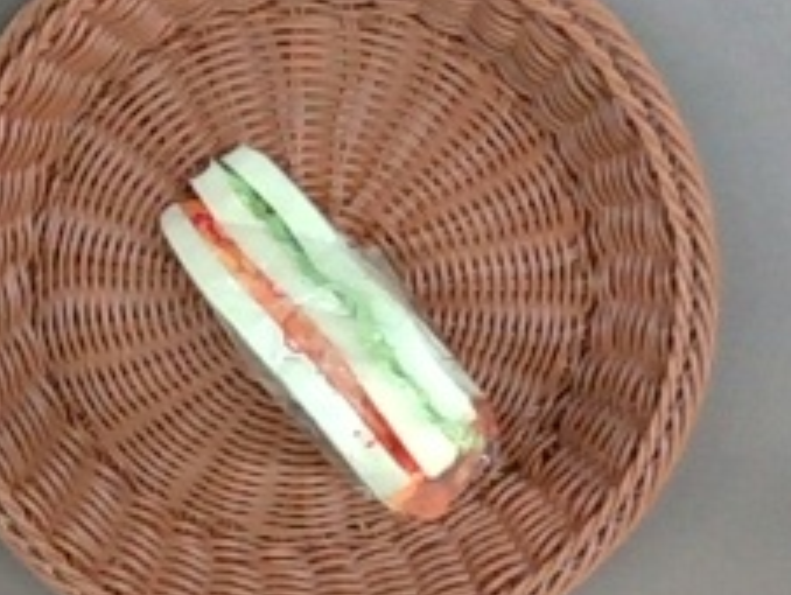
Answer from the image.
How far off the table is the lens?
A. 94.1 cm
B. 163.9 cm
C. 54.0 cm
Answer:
C
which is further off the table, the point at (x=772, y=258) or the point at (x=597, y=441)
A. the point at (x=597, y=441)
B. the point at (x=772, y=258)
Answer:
A
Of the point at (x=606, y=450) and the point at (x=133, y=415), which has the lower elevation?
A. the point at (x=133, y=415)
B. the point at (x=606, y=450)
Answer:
A
